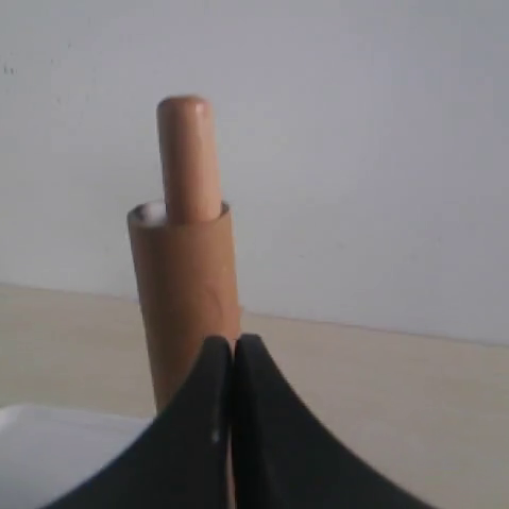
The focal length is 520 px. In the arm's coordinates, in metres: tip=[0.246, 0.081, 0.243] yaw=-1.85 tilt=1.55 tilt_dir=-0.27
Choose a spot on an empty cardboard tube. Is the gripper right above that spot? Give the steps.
Empty cardboard tube: pixel (186, 308)
Where the gripper would land: below the picture
Gap right in the picture ≈ -0.024 m
Gap up in the picture ≈ 0.105 m
Picture right, in the arm's axes = (cos(yaw), sin(yaw)) = (cos(-1.85), sin(-1.85)) = (-0.276, -0.961)
Picture up, in the arm's axes = (-sin(yaw), cos(yaw)) = (0.961, -0.276)
Move = gap right × picture right + gap up × picture up = -0.024 × (-0.276, -0.961) + 0.105 × (0.961, -0.276) = (0.108, -0.006) m
New position = tip + move = (0.246, 0.081) + (0.108, -0.006) = (0.354, 0.075) m
Distance to move = √(0.108² + (-0.006)²) = 0.108 m
Lined up (within 0.02 m)? 0.108 ≥ 0.02, so no
